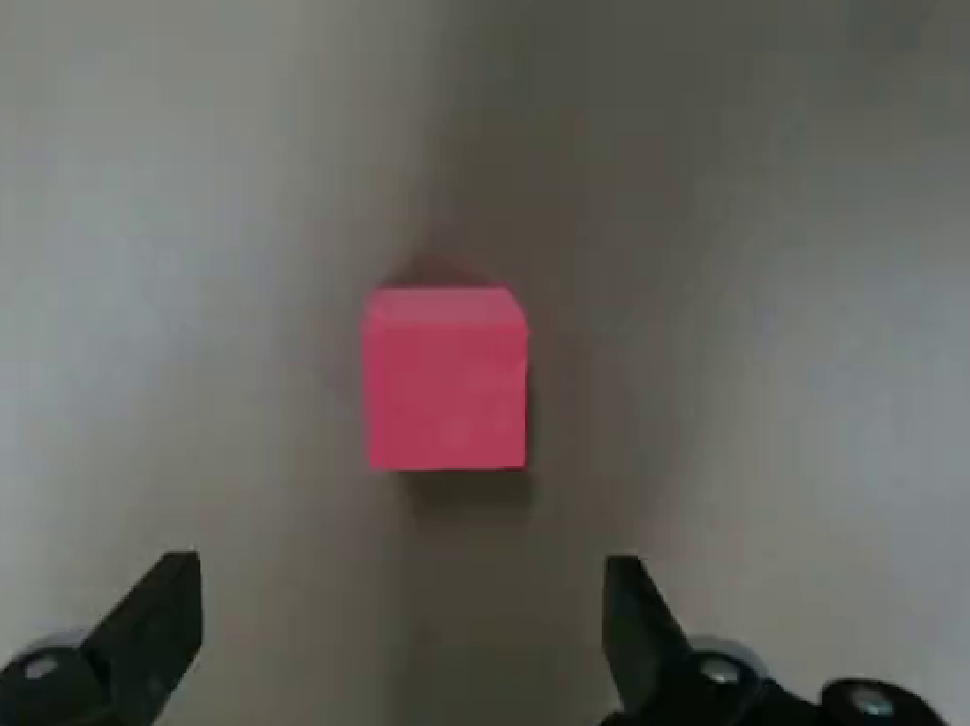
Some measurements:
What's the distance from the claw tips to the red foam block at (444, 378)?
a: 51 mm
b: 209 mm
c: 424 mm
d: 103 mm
d
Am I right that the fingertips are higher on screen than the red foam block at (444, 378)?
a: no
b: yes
a
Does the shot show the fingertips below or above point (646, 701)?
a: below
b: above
b
